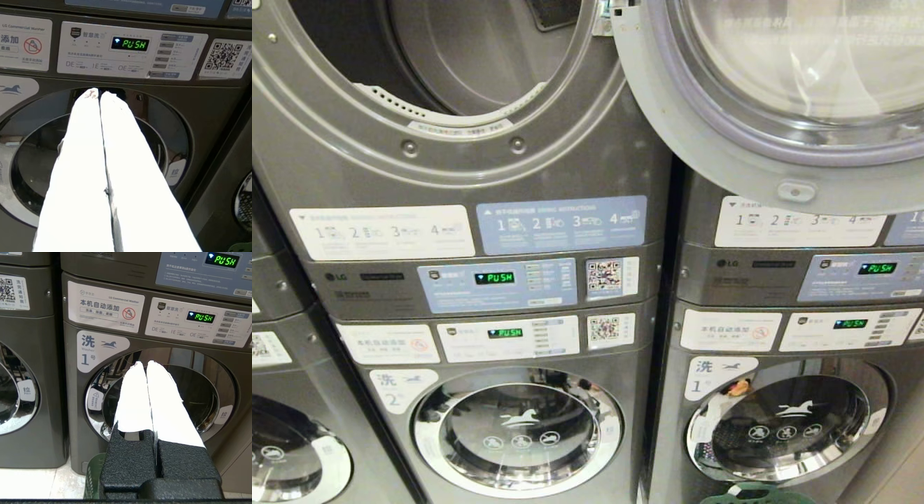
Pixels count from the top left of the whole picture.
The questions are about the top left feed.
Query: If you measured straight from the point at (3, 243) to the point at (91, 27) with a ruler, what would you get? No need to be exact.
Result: 0.77 meters
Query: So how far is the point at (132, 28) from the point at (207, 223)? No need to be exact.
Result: 0.74 meters
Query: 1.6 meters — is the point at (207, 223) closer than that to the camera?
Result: yes
